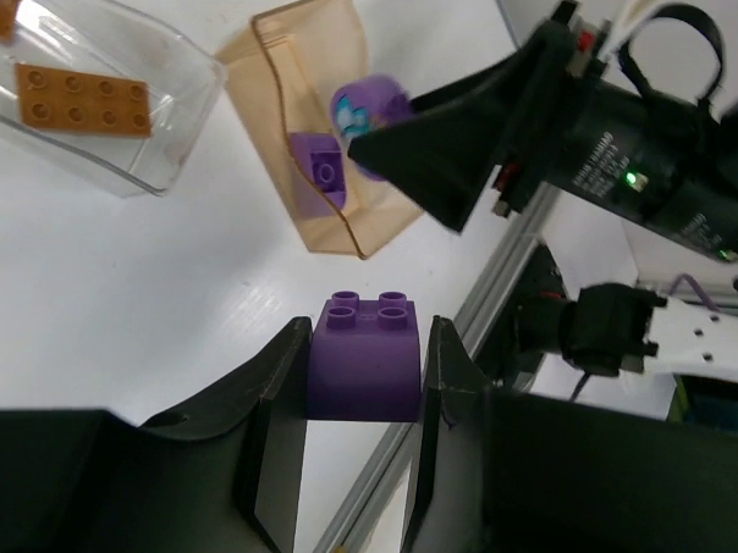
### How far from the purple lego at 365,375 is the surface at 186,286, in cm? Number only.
24.3

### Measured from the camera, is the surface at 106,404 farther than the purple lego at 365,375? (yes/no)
yes

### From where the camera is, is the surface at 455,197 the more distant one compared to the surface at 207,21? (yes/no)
no

